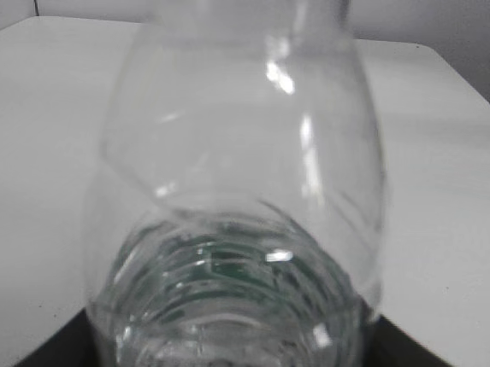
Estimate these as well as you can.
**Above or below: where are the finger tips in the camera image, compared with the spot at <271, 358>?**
The finger tips appear above the spot at <271, 358> in the camera image.

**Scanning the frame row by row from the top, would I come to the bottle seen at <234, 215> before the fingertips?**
Yes.

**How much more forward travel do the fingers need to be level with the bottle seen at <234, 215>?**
Something like 152 mm.

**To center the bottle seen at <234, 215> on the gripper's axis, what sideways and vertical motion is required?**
Move the gripper 8 mm right and 38 mm down.

